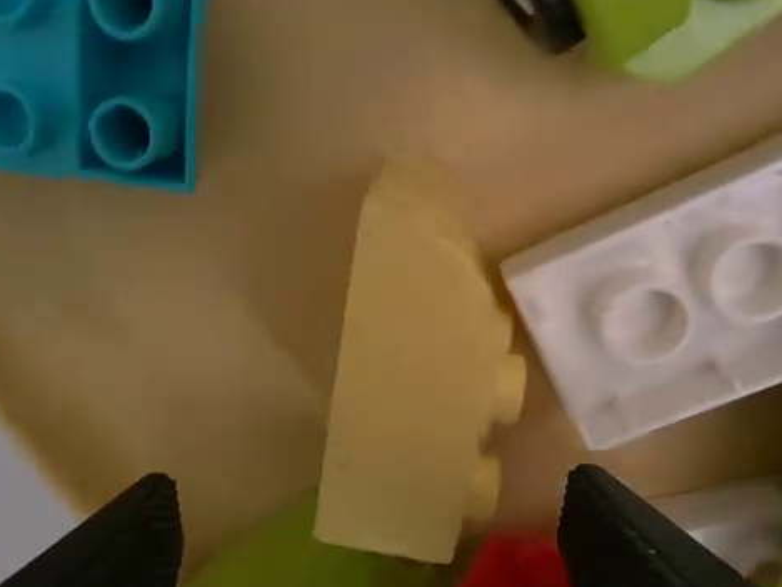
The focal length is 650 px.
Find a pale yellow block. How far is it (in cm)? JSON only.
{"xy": [406, 381], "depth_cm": 8.4}
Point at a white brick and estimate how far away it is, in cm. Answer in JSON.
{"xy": [706, 264], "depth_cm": 9.4}
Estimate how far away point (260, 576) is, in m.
0.11
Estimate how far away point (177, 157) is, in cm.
9.4
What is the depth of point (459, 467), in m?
0.09
